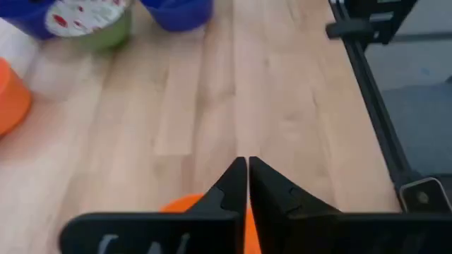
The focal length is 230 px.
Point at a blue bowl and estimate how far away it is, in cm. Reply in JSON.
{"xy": [179, 15], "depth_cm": 32.6}
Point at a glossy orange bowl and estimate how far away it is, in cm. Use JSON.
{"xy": [15, 92], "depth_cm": 28.7}
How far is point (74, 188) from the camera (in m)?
0.252
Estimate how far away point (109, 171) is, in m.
0.258
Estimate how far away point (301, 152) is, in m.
0.247
